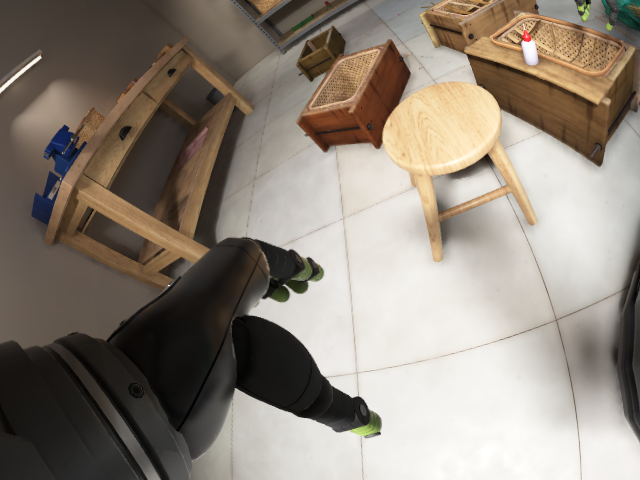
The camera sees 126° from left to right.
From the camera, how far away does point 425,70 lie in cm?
107.4

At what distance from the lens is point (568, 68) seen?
0.416m

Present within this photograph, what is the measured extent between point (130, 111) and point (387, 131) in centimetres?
124.8

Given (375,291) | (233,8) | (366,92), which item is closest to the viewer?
(375,291)

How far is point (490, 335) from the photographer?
0.541 m

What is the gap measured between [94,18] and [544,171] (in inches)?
127.08

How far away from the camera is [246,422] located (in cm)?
81.3

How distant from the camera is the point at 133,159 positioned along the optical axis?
5.415 feet

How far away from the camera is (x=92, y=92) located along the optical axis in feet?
4.683

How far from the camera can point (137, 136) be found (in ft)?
3.716

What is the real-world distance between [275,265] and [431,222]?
1.722ft

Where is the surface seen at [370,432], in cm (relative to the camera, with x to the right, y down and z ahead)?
(2.8, 10.7, 13.6)

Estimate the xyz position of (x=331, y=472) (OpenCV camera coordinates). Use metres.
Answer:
(0.030, 0.600, 0.584)

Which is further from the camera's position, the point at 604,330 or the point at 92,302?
the point at 92,302

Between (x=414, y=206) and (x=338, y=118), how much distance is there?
1.453ft

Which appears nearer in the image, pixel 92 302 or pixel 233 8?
pixel 92 302

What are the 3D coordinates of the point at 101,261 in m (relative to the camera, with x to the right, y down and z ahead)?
(-1.159, 0.114, 1.240)

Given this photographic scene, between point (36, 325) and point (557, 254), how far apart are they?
1.934 m

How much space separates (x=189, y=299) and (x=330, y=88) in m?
1.254

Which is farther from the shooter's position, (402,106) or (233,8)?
(233,8)

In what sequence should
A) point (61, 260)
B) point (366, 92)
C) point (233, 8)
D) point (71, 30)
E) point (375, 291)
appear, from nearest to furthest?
point (375, 291) < point (366, 92) < point (61, 260) < point (71, 30) < point (233, 8)

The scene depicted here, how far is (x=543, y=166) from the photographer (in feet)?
1.993

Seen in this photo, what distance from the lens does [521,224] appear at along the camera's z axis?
59.7 centimetres
